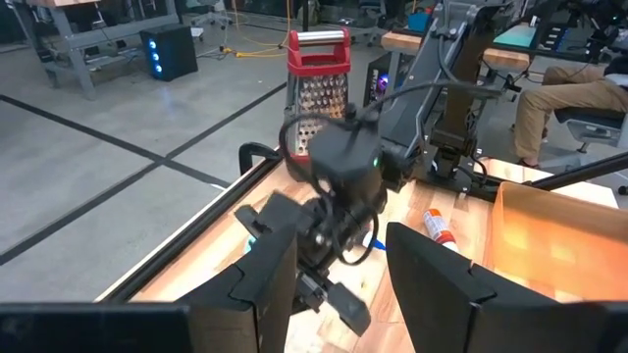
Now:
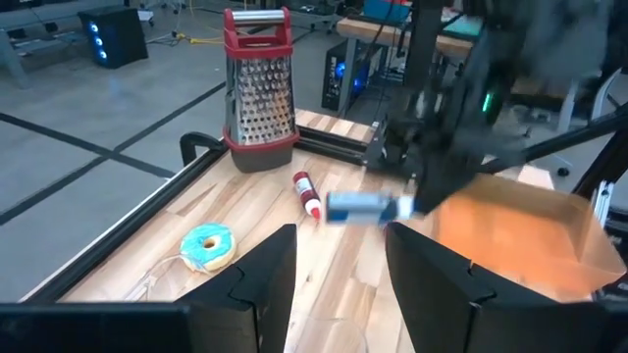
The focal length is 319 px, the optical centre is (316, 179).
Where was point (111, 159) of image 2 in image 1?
[163, 165]
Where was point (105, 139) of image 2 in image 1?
[158, 146]
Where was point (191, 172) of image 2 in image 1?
[250, 179]
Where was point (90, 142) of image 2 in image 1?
[145, 149]
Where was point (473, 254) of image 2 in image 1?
[530, 270]
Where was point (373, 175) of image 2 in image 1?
[423, 187]
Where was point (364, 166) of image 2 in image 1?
[414, 178]
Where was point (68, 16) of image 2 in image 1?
[131, 34]
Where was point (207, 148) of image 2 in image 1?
[263, 157]
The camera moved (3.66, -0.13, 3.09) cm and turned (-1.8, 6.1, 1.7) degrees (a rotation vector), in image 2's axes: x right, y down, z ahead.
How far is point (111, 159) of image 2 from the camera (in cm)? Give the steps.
Match in image 1: (163, 165)
Lens distortion: small
Without the rotation = (163, 165) rotated by (1.8, -6.1, -1.7) degrees = (118, 159)
Shift in x = 118 - 111 = 7 px, too small to triangulate
Estimated depth ~ 211.1 cm
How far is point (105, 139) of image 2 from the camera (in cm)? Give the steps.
Match in image 1: (158, 146)
Lens distortion: small
Without the rotation = (158, 146) rotated by (1.8, -6.1, -1.7) degrees = (111, 139)
Shift in x = 111 - 105 = 6 px, too small to triangulate
Estimated depth ~ 228.6 cm
